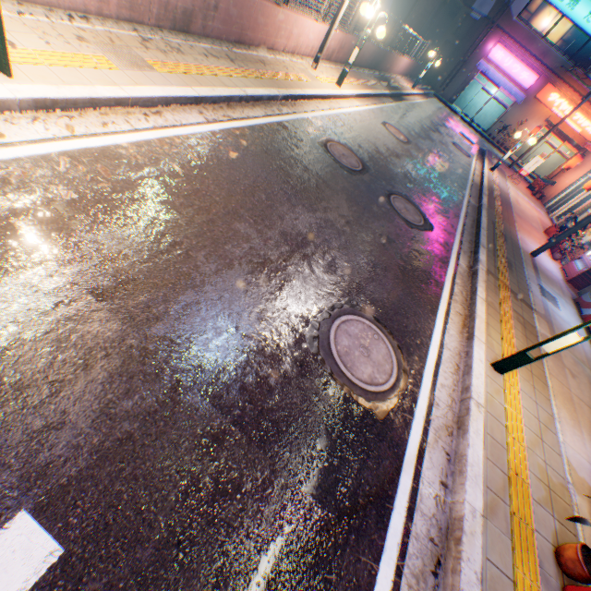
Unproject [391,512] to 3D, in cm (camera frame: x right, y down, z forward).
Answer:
(88, 200, 273)

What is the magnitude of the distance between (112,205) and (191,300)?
1398 mm

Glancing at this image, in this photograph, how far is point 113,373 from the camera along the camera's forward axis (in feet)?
7.54

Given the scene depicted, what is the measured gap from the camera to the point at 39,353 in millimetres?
2146

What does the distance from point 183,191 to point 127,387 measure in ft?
8.53

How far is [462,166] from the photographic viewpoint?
14312mm

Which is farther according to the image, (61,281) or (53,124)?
(53,124)

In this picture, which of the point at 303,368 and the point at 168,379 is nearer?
the point at 168,379

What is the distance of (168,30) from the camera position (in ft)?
19.6

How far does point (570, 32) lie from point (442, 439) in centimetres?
3593

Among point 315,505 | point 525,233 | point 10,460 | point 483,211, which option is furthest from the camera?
point 525,233

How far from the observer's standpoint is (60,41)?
13.4 ft

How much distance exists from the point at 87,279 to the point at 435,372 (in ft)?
14.3

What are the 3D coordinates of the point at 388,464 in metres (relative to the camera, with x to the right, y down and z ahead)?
(0.94, 1.72, 3.00)

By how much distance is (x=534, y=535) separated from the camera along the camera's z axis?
311 cm

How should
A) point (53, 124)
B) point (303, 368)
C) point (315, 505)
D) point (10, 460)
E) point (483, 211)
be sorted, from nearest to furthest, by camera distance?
point (10, 460) < point (315, 505) < point (303, 368) < point (53, 124) < point (483, 211)

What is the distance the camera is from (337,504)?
254 centimetres

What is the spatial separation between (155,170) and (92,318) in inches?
89.9

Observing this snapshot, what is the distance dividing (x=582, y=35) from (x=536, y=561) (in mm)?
36577

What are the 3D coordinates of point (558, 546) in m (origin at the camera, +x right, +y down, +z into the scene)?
(2.76, 2.63, 3.11)

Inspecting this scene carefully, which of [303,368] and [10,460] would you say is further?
[303,368]

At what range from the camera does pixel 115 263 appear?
2.83 metres

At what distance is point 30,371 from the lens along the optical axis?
2.06 m
